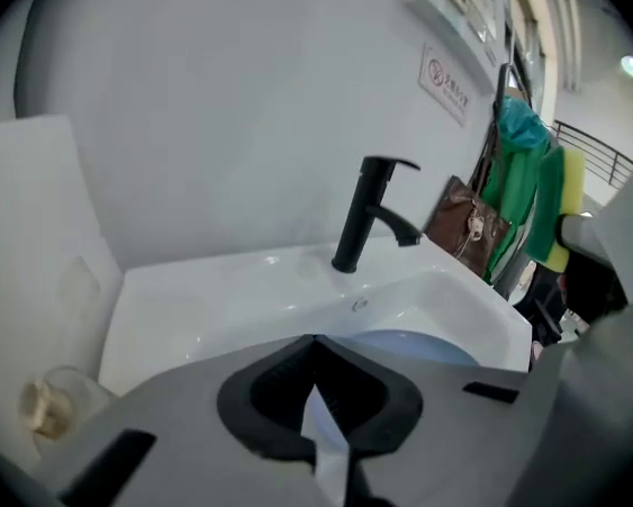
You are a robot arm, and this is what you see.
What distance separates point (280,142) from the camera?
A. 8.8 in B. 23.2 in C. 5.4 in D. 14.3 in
A.
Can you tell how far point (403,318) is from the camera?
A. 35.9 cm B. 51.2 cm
A.
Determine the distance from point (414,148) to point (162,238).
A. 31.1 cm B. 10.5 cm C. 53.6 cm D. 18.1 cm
C.
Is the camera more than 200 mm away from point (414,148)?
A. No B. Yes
B.
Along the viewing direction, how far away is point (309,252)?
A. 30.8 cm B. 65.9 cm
A.
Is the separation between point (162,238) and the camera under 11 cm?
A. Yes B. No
B.
